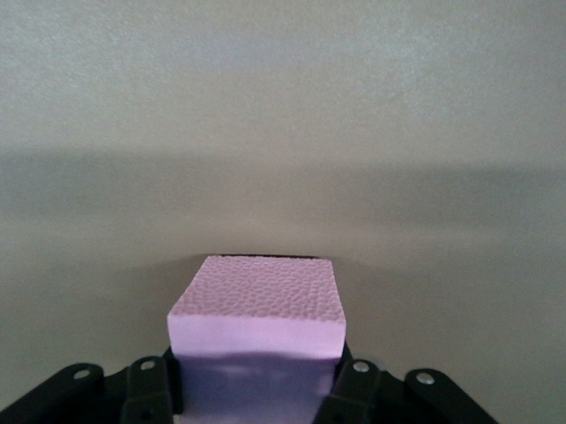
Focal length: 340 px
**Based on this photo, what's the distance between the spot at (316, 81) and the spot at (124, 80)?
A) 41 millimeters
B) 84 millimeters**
B) 84 millimeters

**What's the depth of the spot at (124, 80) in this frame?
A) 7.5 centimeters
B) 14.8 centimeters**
B) 14.8 centimeters

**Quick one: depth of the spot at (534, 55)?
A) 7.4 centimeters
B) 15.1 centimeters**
B) 15.1 centimeters

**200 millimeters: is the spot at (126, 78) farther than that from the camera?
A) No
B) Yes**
A) No

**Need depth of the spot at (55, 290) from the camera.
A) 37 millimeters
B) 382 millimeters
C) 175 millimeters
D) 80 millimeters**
C) 175 millimeters

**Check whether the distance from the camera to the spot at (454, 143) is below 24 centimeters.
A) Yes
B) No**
A) Yes

